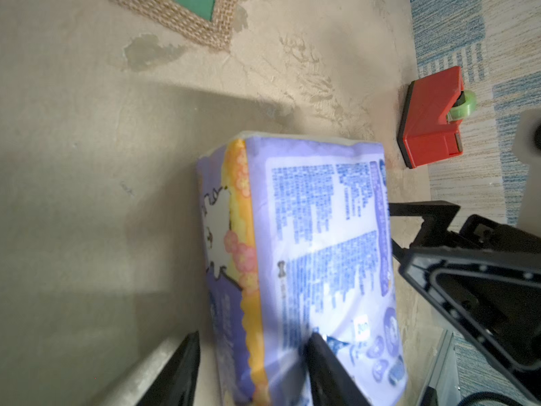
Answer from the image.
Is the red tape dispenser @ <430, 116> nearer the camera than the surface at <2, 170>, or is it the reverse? the surface at <2, 170>
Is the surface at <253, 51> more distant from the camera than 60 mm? yes
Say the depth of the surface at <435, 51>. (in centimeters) ~47.3 cm
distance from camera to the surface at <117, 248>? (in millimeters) ~86 mm
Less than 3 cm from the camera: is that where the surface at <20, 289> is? no
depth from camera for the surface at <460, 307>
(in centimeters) ~12.7 cm
